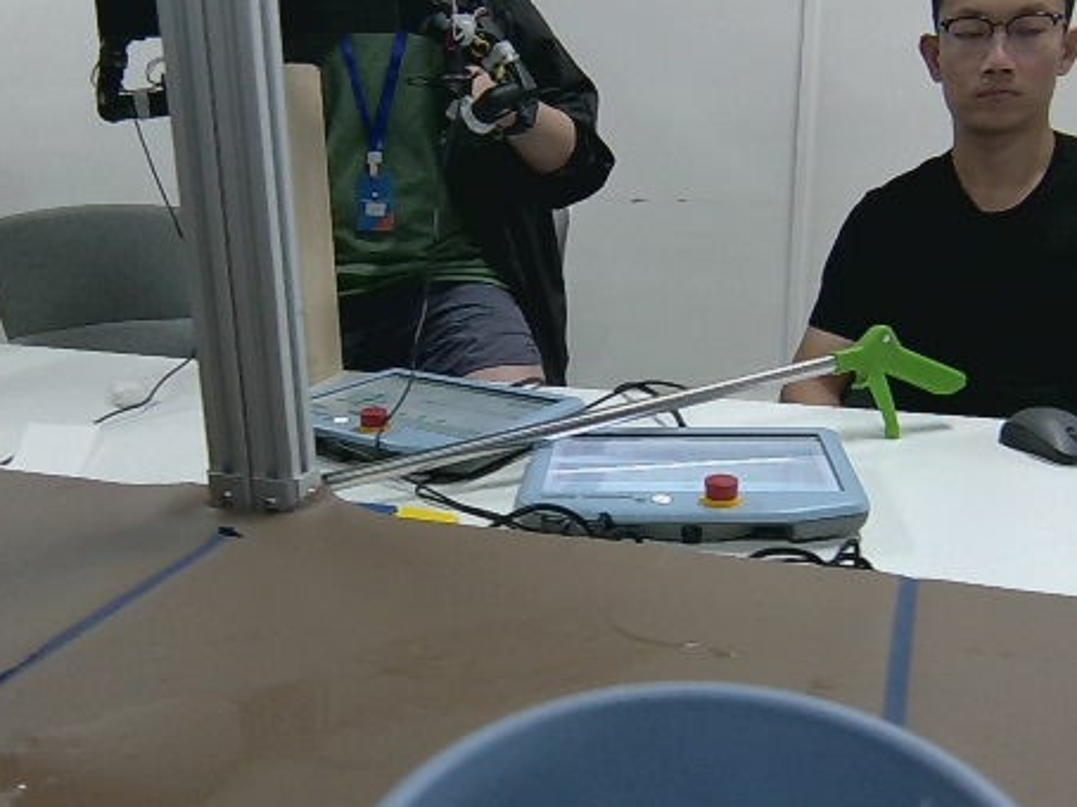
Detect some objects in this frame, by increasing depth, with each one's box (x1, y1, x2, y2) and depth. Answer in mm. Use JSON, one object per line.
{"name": "green reacher grabber", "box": [835, 325, 966, 439], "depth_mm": 1149}
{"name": "blue badge", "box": [356, 169, 396, 235], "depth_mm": 1662}

